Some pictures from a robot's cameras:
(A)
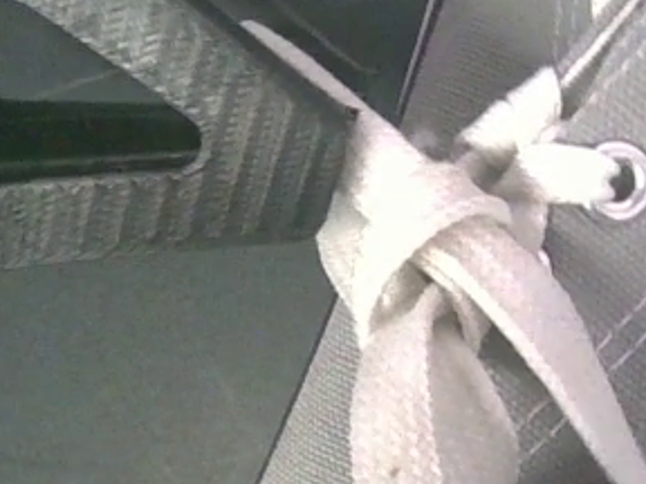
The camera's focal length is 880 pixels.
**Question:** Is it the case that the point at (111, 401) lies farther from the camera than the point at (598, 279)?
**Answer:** yes

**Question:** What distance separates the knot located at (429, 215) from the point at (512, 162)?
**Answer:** 0.7 inches

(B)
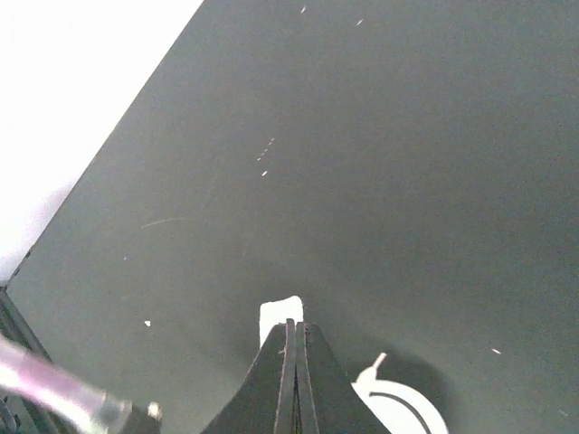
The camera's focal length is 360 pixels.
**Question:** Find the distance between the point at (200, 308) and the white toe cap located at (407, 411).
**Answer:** 8.4 inches

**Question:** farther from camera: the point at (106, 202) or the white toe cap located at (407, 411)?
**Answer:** the point at (106, 202)

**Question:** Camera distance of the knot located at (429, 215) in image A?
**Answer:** 3.7 inches

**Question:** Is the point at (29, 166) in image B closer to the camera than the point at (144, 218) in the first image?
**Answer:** no

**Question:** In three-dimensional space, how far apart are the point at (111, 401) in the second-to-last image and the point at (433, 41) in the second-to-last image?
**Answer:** 4.2 inches

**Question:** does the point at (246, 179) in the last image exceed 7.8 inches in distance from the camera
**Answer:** yes

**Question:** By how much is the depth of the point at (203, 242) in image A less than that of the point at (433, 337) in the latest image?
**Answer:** 6.5 inches

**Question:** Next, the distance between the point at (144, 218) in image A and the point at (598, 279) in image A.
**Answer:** 2.0 inches

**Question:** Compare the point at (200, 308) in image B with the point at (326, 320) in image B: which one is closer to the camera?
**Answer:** the point at (326, 320) in image B

